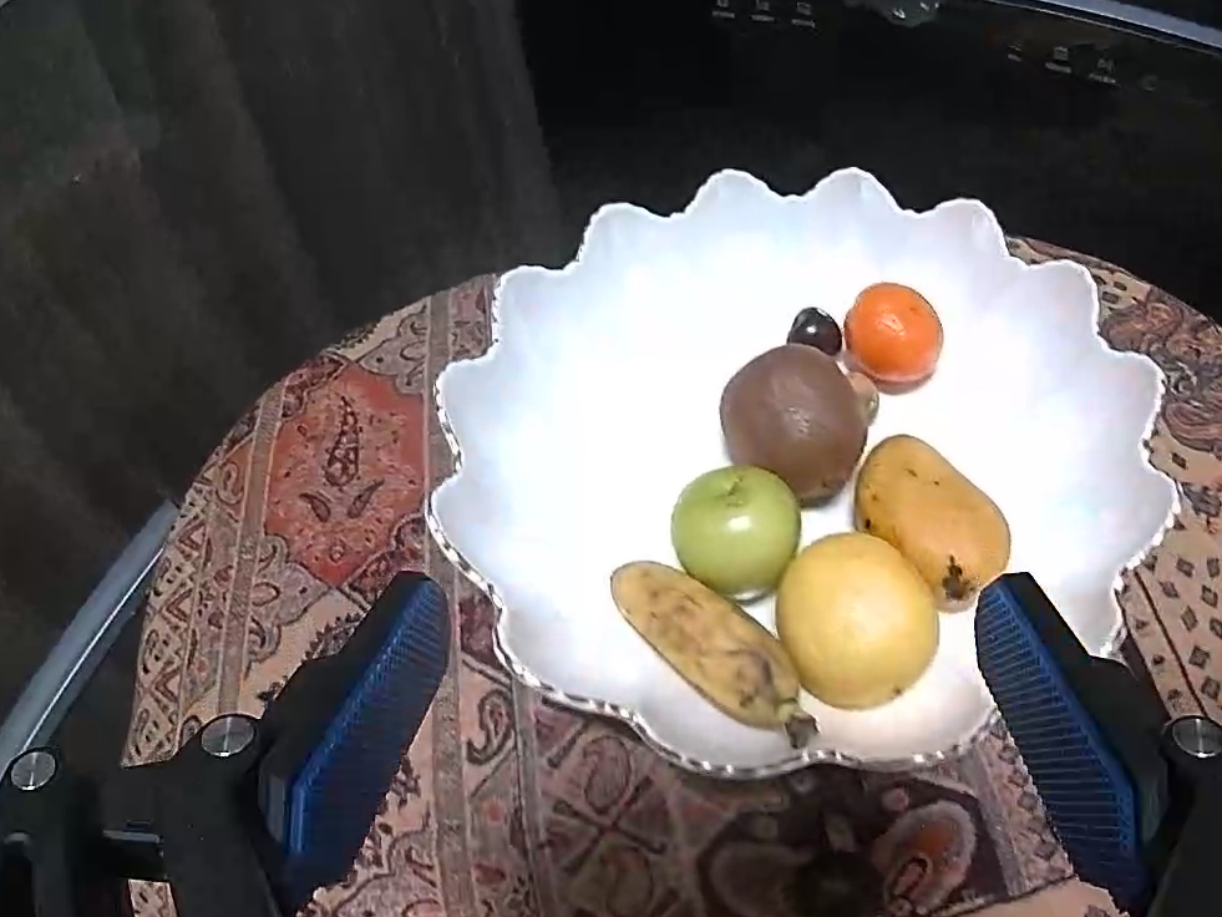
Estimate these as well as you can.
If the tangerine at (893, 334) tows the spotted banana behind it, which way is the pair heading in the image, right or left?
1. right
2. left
1

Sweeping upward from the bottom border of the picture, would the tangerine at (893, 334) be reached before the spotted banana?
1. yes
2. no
2

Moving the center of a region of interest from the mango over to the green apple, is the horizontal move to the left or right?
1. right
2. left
2

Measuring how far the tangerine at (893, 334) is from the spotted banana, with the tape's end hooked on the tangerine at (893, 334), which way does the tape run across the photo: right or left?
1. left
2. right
1

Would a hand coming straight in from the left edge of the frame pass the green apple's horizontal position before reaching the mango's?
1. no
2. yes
2

